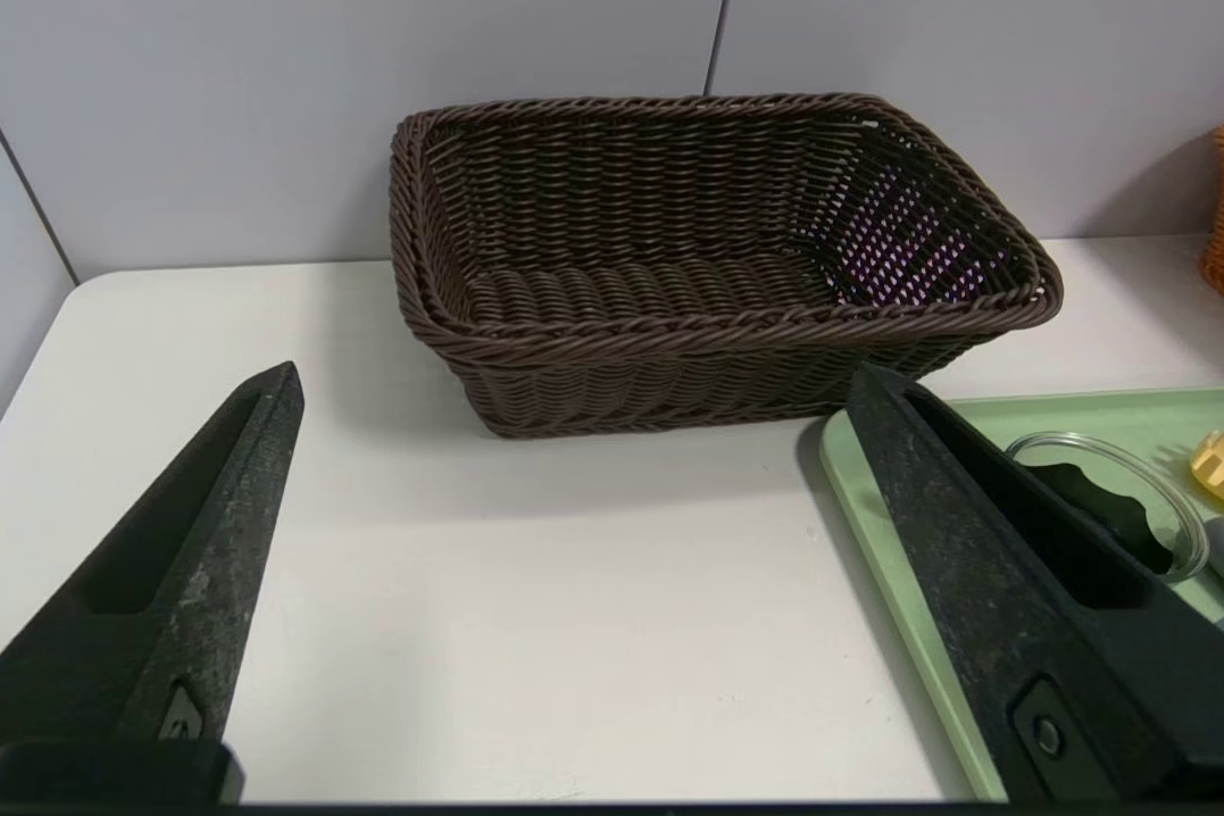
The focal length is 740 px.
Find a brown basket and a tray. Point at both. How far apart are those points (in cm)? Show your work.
Brown basket: at (669, 254), depth ≈ 47.6 cm
Tray: at (1155, 424), depth ≈ 39.0 cm
Gap in the image plane ≈ 26.6 cm
Depth gap = 47.6 − 39.0 = 8.6 cm
Straight-line distance = √(gap in the image plane² + depth gap²) = √(26.6² + 8.6²) = 28.0 cm
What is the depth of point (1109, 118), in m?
0.455
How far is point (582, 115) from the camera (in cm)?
41.4
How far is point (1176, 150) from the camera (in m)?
0.476
